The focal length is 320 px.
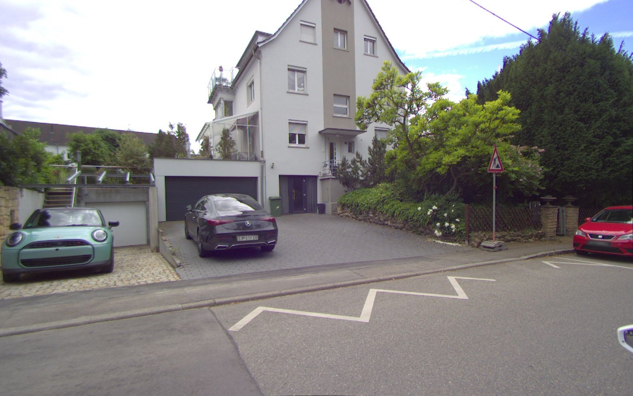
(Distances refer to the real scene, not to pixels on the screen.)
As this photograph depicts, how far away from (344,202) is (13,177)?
1233cm

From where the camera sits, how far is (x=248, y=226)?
7308 mm

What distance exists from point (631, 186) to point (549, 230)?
7308 mm

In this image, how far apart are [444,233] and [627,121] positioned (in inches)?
321

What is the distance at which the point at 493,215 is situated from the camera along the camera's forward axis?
423 inches

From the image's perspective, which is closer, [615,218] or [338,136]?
[615,218]

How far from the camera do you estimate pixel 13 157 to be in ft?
30.3

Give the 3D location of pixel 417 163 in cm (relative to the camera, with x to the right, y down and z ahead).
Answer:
(358, -129, 1182)

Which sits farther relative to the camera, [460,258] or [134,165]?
[134,165]

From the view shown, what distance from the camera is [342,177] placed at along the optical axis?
16.3 meters

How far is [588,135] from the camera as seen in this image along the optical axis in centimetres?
1192

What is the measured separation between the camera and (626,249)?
830cm

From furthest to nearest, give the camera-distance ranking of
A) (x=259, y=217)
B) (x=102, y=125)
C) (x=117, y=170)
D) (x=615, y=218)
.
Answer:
(x=102, y=125)
(x=117, y=170)
(x=615, y=218)
(x=259, y=217)

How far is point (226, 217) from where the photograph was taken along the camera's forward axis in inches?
283

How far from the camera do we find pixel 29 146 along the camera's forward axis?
967 cm

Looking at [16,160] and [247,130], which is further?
[247,130]

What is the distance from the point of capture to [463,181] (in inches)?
522

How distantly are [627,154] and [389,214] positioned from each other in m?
8.79

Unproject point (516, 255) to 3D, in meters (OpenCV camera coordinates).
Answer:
(5.12, 1.38, 8.42)

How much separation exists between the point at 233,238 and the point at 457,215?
7248mm

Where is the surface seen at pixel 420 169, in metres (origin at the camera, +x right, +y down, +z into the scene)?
(3.85, -1.13, 12.26)

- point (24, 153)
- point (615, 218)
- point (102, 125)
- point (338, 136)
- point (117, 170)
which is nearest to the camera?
point (615, 218)

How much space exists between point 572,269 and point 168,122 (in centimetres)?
1686
